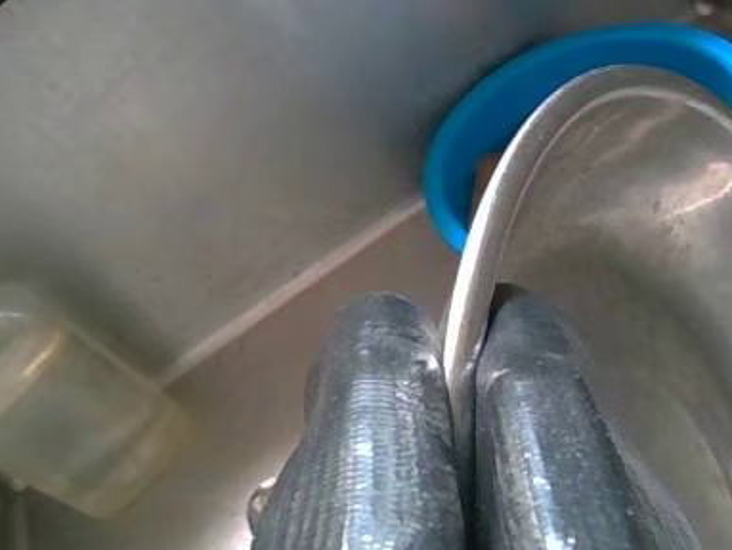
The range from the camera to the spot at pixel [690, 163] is 16 centimeters.
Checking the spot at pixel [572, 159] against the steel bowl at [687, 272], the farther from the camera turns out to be the steel bowl at [687, 272].
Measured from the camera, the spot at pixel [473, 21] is 41 centimeters away.
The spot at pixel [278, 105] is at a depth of 40 centimeters.
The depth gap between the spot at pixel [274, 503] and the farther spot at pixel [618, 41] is 33 centimeters.
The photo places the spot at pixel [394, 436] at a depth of 7 centimeters.
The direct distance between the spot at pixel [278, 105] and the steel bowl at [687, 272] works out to 27 centimeters.
